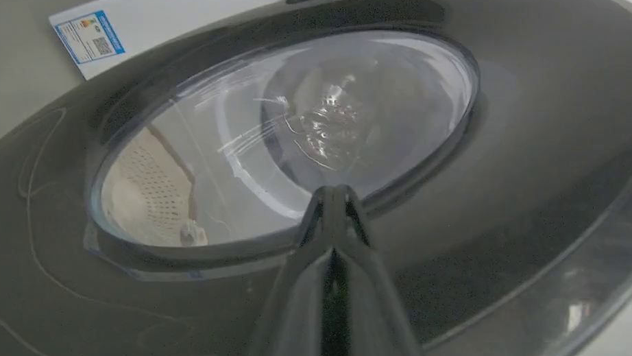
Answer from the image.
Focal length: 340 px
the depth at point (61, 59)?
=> 0.583 m
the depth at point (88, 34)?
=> 0.600 m
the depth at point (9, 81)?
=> 0.511 m
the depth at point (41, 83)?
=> 0.553 m
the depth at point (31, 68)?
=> 0.541 m
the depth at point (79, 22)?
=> 0.604 m
